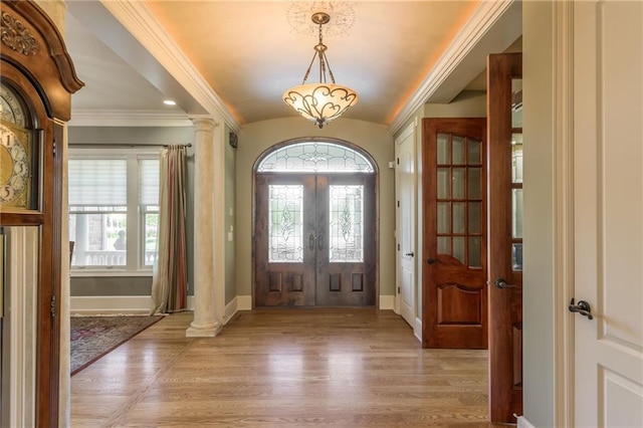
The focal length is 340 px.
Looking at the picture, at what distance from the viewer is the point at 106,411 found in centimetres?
241

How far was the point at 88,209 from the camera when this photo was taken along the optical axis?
16.2ft

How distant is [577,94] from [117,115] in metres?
5.26

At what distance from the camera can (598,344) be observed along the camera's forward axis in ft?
4.86

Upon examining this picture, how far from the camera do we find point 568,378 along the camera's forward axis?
5.36 feet

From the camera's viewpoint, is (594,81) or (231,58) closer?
(594,81)

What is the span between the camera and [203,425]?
2232 mm

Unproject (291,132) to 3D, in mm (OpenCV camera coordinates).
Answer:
(-451, -1246, 5203)

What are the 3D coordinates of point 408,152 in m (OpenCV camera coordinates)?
(1.11, -0.79, 4.36)

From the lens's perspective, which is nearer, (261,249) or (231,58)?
(231,58)

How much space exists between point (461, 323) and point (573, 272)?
7.07 ft

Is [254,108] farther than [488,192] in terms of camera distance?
Yes

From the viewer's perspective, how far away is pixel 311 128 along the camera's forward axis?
5203 mm

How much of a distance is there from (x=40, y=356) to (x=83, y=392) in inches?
64.5

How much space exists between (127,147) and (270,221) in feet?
7.57

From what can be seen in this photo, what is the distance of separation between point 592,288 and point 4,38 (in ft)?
8.33

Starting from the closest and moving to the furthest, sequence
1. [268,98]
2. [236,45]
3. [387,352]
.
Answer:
[236,45] < [387,352] < [268,98]

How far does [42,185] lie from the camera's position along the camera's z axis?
142cm

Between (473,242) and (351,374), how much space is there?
1.87 meters

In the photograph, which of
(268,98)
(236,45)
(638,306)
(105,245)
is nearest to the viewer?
(638,306)

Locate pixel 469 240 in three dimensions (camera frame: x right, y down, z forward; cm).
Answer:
(157, 28, 362)

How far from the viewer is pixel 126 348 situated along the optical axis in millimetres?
3578

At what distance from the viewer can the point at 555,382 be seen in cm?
169
